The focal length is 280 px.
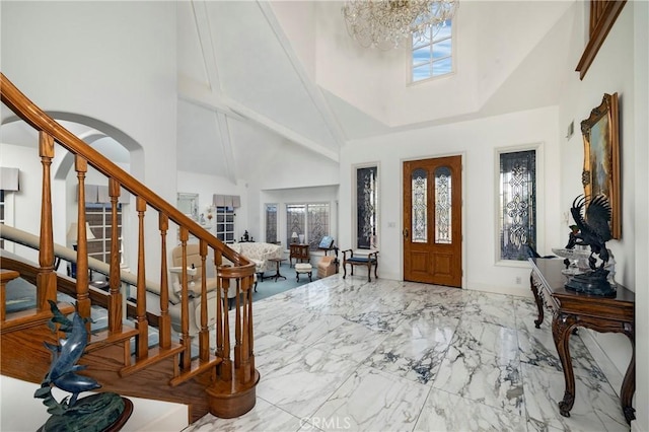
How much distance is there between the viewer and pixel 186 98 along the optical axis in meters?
4.45

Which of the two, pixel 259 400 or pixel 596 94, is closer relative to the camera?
pixel 259 400

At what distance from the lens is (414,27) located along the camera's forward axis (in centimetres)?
369

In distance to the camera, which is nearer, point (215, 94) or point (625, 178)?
point (625, 178)

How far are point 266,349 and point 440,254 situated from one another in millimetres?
3604

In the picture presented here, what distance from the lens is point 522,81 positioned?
3.96 meters

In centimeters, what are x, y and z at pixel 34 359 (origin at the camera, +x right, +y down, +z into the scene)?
(-115, 57, 112)

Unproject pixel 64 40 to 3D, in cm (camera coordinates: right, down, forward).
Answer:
(-228, -154, 248)

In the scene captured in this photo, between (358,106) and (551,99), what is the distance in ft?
9.30

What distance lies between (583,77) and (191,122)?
6.11 m

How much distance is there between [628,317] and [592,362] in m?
1.16

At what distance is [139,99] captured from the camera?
9.86 ft

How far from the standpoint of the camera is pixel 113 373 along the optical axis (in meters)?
1.37

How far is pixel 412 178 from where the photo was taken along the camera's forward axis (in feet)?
17.8

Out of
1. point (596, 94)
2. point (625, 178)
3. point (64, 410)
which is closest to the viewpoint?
point (64, 410)

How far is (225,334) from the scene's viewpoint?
1886mm

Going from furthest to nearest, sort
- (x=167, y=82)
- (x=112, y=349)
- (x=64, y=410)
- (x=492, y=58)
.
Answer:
(x=492, y=58) → (x=167, y=82) → (x=112, y=349) → (x=64, y=410)

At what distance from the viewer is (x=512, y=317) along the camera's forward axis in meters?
3.52

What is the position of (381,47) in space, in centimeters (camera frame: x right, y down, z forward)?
(100, -295, 496)

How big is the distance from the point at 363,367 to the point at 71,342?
6.68 ft

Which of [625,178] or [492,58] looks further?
[492,58]

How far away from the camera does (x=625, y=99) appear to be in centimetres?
201

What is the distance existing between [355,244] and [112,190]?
5.03 meters
